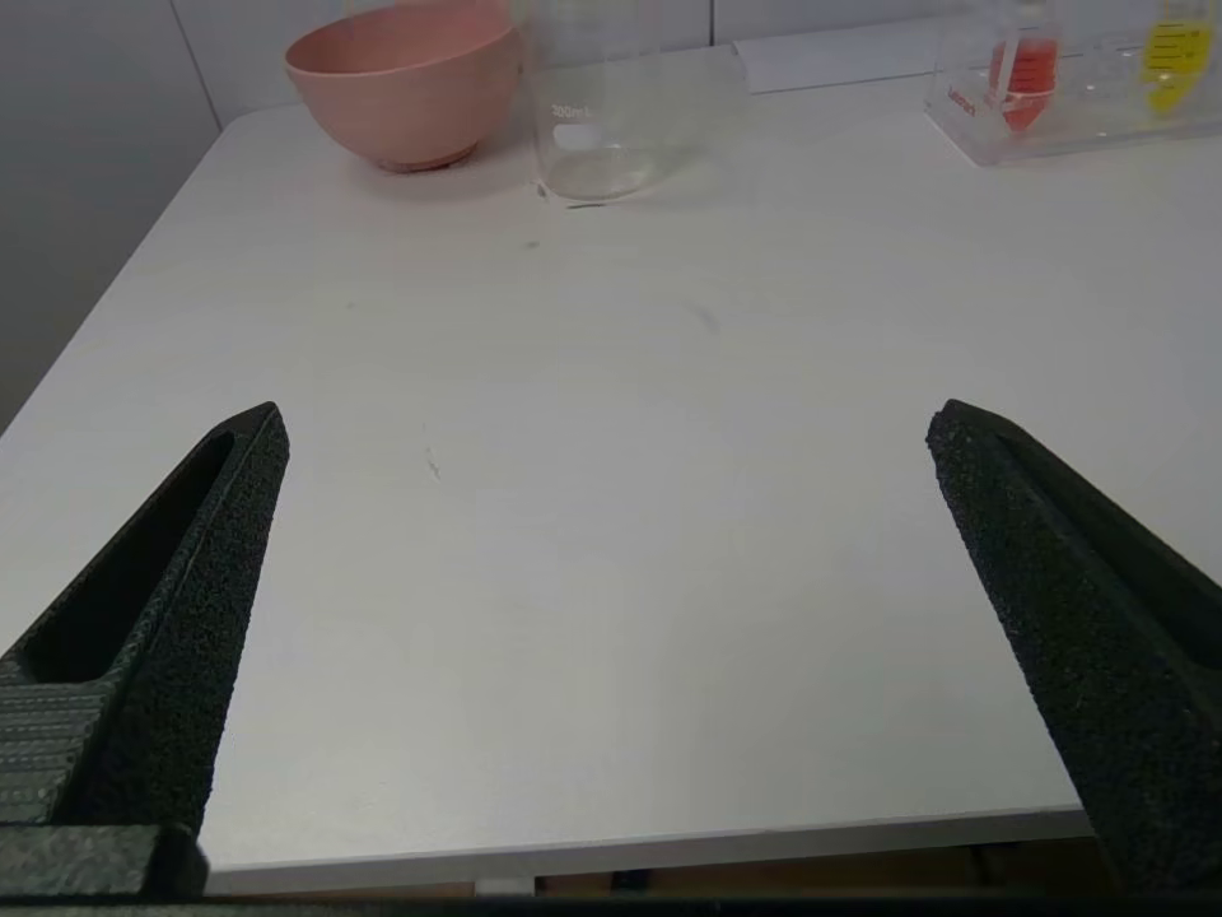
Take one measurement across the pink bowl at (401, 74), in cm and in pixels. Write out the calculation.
True size ~ 12.8 cm
Edge pixels: (306, 102), (519, 72)
Size in the image = sqrt((519 - 306)**2 + (102 - 72)**2) = 215 px
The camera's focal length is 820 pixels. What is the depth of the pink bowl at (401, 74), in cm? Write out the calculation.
Depth = focal length * true size / size in the image = 820 * 12.8 / 215 = 48.8 cm
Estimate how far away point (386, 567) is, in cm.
28.4
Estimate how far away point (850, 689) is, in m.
0.230
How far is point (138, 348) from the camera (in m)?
0.407
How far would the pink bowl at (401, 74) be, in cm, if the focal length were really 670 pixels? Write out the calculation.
Depth = focal length * true size / size in the image = 670 * 12.8 / 215 = 39.9 cm
